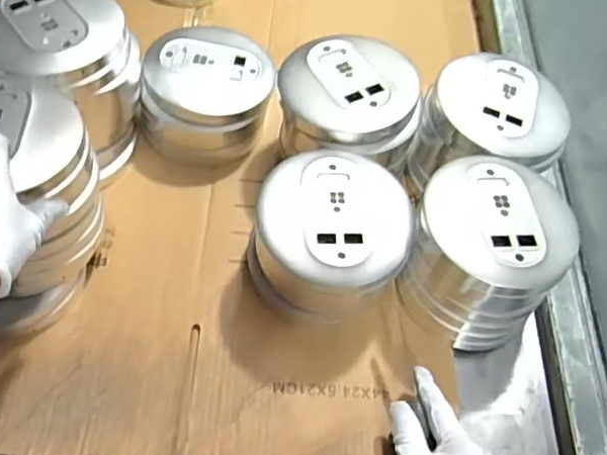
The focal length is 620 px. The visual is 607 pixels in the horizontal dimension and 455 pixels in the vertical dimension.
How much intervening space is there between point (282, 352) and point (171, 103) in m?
0.264

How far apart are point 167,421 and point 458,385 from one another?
10.05 inches

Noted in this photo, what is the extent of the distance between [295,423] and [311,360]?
5.7cm

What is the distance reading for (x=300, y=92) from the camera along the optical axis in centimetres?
56.3

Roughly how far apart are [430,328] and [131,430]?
280 mm

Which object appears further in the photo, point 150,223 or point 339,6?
point 339,6

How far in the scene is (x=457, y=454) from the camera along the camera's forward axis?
1.498 feet

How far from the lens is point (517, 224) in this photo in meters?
0.505

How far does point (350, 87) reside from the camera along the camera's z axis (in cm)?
56.3

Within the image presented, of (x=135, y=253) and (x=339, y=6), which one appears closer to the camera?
(x=135, y=253)

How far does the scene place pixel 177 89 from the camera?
0.606 meters

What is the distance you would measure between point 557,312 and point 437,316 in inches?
4.60

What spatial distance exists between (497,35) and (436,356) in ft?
1.433

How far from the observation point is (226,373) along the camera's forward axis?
1.768 ft

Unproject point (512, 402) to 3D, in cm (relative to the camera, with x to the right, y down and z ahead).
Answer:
(18.8, 15.8, 55.7)

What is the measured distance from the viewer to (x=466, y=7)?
84.7 cm

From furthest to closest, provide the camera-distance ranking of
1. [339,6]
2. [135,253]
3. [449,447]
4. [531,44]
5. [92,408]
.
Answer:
[339,6]
[531,44]
[135,253]
[92,408]
[449,447]

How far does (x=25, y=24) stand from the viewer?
1.728 ft

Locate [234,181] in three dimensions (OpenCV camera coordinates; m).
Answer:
(-0.072, -0.048, 0.636)

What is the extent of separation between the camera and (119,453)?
0.497 metres

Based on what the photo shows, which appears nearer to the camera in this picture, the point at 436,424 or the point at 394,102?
the point at 436,424

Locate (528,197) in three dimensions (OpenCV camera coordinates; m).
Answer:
(0.189, -0.025, 0.519)

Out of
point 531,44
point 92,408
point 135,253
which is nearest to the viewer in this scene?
point 92,408
